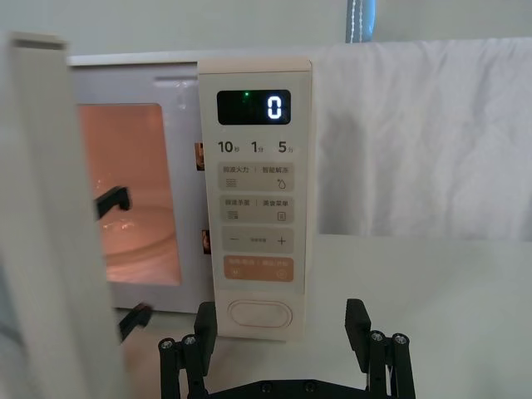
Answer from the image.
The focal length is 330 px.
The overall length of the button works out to 5.8 cm.
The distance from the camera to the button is 29.5 cm.
